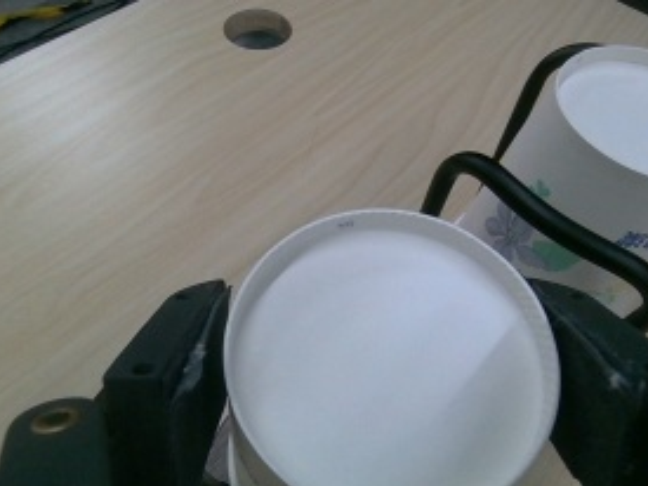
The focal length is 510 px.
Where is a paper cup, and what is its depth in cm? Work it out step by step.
Location: (392, 355)
Edges: (229, 388), (557, 388)
Size in the image = 557 − 229 = 328 px
Physical size ≈ 5.0 cm
Distance from the camera = focal length × physical size ÷ size in the image = 510 × 5.0 ÷ 328 = 7.8 cm
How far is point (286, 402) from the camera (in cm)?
7.8
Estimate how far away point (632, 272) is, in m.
0.12
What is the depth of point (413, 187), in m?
0.30
